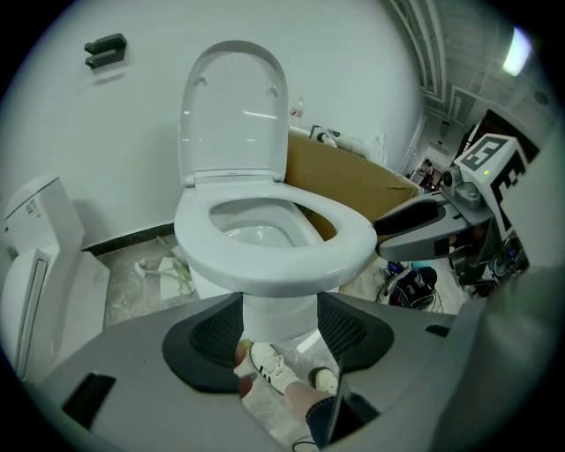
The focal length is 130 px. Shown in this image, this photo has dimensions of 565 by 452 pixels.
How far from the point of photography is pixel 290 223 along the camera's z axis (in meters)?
0.418

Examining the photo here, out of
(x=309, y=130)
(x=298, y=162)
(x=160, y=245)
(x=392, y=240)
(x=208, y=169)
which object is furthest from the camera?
(x=309, y=130)

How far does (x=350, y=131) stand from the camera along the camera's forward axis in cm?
101.7

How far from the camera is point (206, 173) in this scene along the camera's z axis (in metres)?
0.405

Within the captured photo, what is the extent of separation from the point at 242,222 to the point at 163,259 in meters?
0.571

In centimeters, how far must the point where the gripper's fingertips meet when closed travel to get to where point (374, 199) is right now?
33.2

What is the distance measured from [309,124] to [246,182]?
2.361 feet

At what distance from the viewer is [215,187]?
1.341 ft

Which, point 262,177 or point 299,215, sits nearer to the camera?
point 299,215

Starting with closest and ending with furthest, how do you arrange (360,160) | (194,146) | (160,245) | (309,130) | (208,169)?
(360,160)
(194,146)
(208,169)
(160,245)
(309,130)

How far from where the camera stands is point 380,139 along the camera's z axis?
4.072 ft

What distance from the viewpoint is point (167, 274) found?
543 millimetres

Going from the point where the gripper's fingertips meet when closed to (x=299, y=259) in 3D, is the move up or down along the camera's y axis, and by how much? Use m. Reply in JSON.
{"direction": "up", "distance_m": 0.028}

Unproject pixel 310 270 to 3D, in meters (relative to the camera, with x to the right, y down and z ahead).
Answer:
(0.022, 0.032, 0.097)

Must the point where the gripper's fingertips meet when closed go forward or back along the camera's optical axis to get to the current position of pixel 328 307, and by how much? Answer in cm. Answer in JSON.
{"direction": "back", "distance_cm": 3.7}

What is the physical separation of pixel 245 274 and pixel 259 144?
0.515m

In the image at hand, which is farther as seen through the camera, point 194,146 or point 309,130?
point 309,130

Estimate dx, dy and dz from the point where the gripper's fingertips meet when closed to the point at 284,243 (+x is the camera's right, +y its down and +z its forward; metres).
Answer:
(0.006, 0.003, 0.373)

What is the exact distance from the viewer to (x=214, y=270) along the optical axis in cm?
9.3

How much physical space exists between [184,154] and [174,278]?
578 millimetres

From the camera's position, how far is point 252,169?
0.493m

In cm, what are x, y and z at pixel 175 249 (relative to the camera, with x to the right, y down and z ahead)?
(-51.9, 10.6, 55.1)

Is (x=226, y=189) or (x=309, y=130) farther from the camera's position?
(x=309, y=130)

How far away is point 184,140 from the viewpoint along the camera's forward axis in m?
0.313

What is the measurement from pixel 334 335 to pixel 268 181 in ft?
1.715

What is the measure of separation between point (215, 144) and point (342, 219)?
46.7 cm

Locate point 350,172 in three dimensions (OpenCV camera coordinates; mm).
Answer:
(201, -159, 341)
